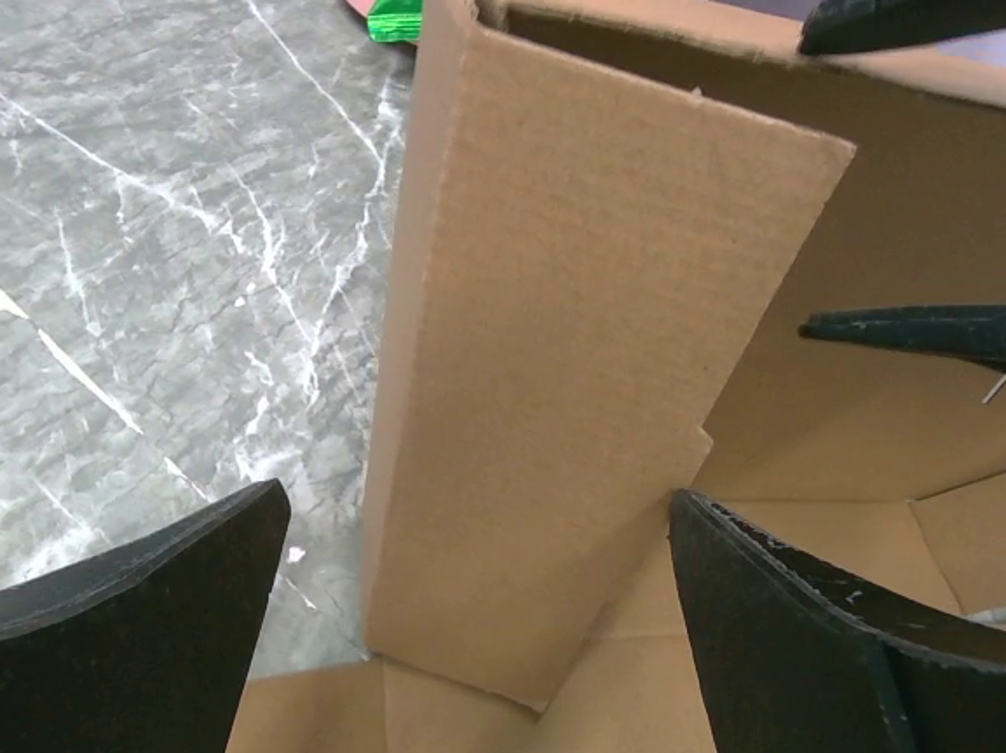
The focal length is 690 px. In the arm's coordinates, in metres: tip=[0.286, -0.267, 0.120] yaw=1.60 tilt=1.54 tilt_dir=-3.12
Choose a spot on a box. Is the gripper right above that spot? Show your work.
Box: at (637, 196)
Spot straight below the gripper: (450, 562)
Error right in the picture ≈ 0.012 m
Error up in the picture ≈ 0.019 m
Picture right, in the arm's axes = (cos(yaw), sin(yaw)) = (cos(1.60), sin(1.60)) = (-0.029, 1.000)
Picture up, in the arm's axes = (-sin(yaw), cos(yaw)) = (-1.000, -0.029)
Move = error right × picture right + error up × picture up = 0.012 × (-0.029, 1.000) + 0.019 × (-1.000, -0.029) = (-0.019, 0.011) m
Goal = tip + move = (0.286, -0.267) + (-0.019, 0.011) = (0.267, -0.256) m
Length of the move = √((-0.019)² + 0.011²) = 0.022 m
Lined up (within 0.02 m)? 0.022 ≥ 0.02, so no
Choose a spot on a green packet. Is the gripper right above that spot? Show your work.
Green packet: at (405, 25)
Spot straight below the gripper: (450, 562)
Error right in the picture ≈ -0.043 m
Error up in the picture ≈ 0.333 m
Picture right, in the arm's axes = (cos(yaw), sin(yaw)) = (cos(1.60), sin(1.60)) = (-0.029, 1.000)
Picture up, in the arm's axes = (-sin(yaw), cos(yaw)) = (-1.000, -0.029)
Move = error right × picture right + error up × picture up = -0.043 × (-0.029, 1.000) + 0.333 × (-1.000, -0.029) = (-0.332, -0.053) m
Goal = tip + move = (0.286, -0.267) + (-0.332, -0.053) = (-0.046, -0.320) m
Length of the move = √((-0.332)² + (-0.053)²) = 0.336 m
Lined up (within 0.02 m)? 0.336 ≥ 0.02, so no
